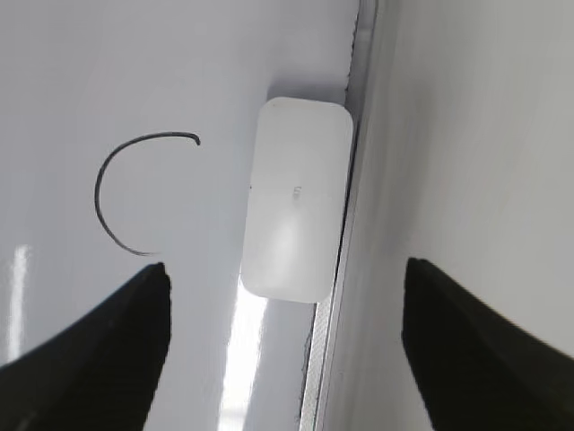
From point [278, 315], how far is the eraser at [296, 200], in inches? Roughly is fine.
3in.

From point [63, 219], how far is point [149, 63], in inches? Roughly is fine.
5in.

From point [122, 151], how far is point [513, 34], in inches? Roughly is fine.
11in.

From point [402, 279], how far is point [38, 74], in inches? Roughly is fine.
11in.

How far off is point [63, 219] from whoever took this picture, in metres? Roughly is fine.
0.31m.

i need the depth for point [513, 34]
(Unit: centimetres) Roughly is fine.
29cm.

